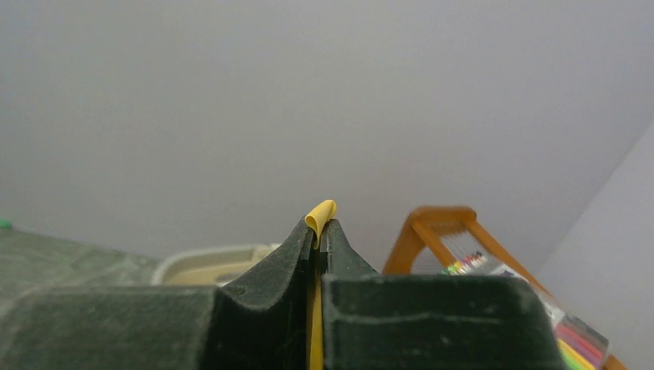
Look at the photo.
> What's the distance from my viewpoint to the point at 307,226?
Its depth is about 5.0 in.
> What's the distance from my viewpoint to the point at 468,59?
Its depth is about 19.3 in.
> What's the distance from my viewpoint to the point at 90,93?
Its depth is about 20.7 in.
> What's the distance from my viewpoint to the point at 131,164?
Its depth is about 22.9 in.
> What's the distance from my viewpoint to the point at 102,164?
Its depth is about 22.9 in.
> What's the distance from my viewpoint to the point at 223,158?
Its depth is about 22.6 in.
